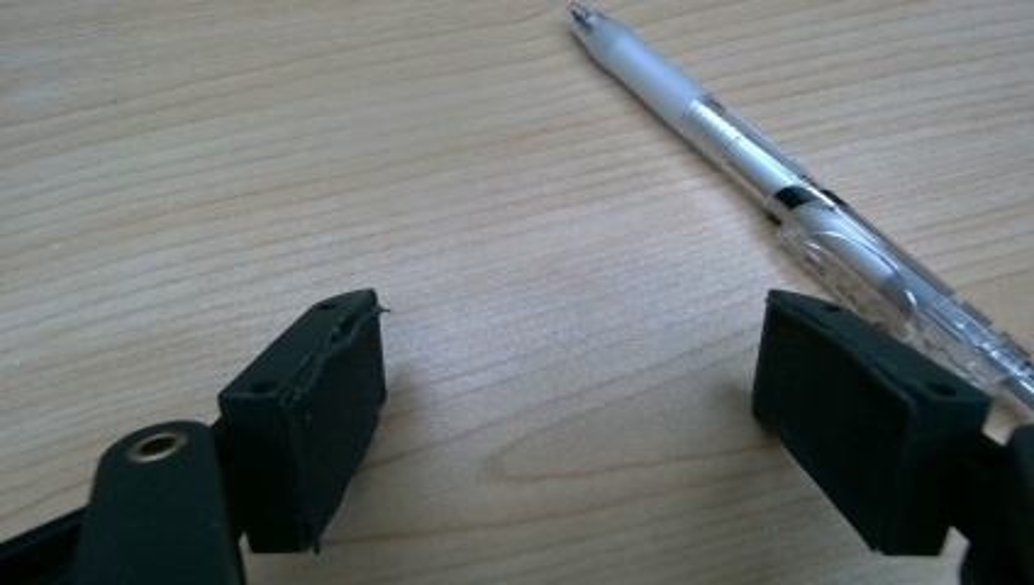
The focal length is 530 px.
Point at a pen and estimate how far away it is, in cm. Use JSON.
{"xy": [896, 293], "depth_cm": 10.8}
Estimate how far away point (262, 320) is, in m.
0.114
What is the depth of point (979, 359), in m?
0.101
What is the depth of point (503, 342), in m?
0.111
